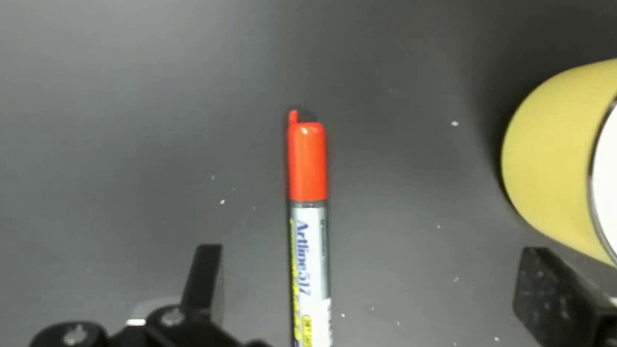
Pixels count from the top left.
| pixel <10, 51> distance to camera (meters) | 0.26 |
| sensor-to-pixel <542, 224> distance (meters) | 0.25 |
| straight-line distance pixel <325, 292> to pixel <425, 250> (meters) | 0.06 |
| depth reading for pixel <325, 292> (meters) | 0.27 |
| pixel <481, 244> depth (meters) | 0.29 |
